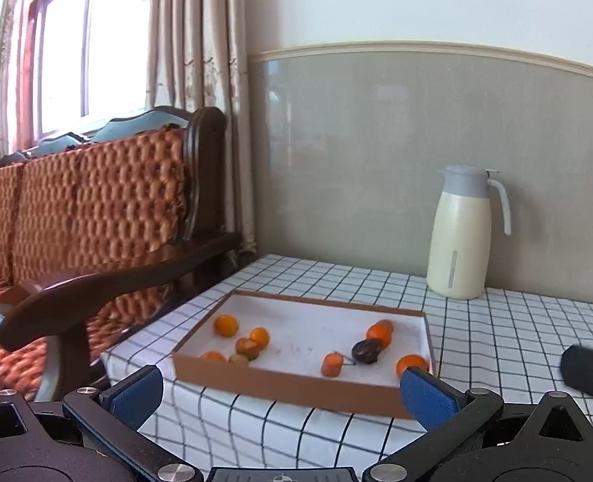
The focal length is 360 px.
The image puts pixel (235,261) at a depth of 101.5 centimeters.
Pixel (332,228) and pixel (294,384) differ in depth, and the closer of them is pixel (294,384).
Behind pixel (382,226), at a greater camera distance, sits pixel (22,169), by 34.9 centimeters.
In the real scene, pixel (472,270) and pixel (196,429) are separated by 59.5 centimeters, point to point.
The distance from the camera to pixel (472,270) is 68.5 centimeters.
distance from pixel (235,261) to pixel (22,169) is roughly 111.6 centimeters
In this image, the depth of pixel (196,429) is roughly 42.6 centimeters.
